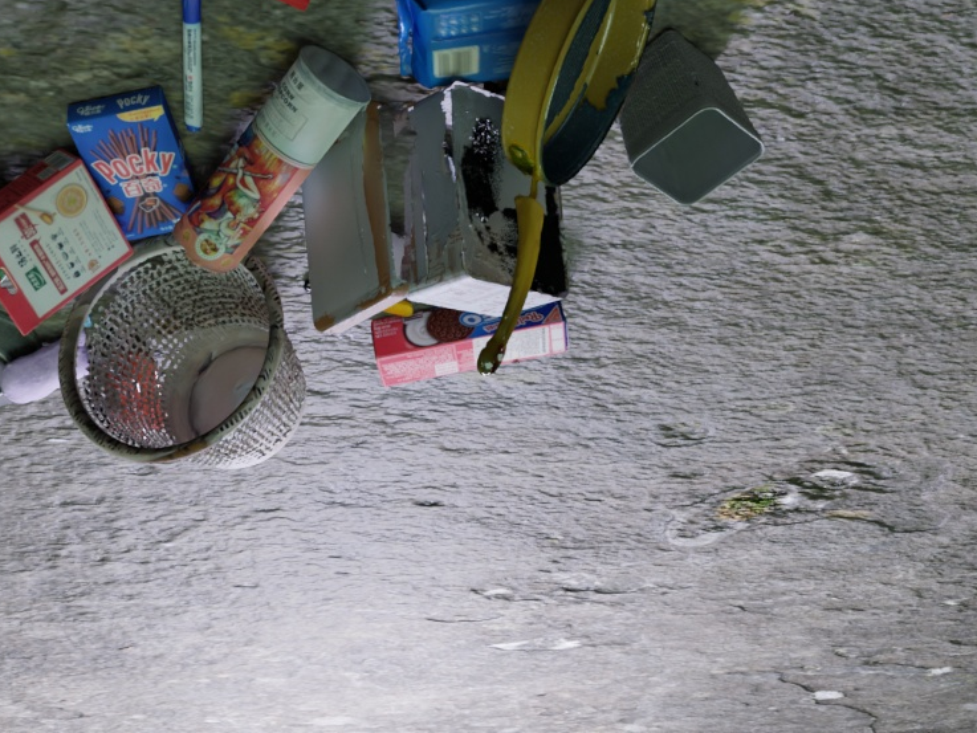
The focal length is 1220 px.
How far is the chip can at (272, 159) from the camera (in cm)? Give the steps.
Edges: (345, 62), (199, 266)
Actual span across the view ≈ 21.9 cm
Span in pixels = √((345 − 199)² + (266 − 62)²) = 251 px
Depth = focal length × actual span / span in pixels = 1220 × 21.9 / 251 = 106.4 cm
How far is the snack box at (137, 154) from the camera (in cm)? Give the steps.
Edges: (109, 95), (158, 235)
Actual span across the view ≈ 13.3 cm
Span in pixels = √((158 − 109)² + (235 − 95)²) = 148 px
Depth = focal length × actual span / span in pixels = 1220 × 13.3 / 148 = 109.6 cm
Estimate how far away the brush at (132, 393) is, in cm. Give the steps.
Edges: (128, 351), (140, 447)
Actual span across the view ≈ 10.4 cm
Span in pixels = √((140 − 128)² + (447 − 351)²) = 97 px
Depth = focal length × actual span / span in pixels = 1220 × 10.4 / 97 = 130.8 cm
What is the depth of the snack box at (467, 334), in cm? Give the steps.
Edges: (374, 353), (564, 319)
Actual span across the view ≈ 20.8 cm
Span in pixels = √((564 − 374)² + (353 − 319)²) = 193 px
Depth = focal length × actual span / span in pixels = 1220 × 20.8 / 193 = 131.5 cm
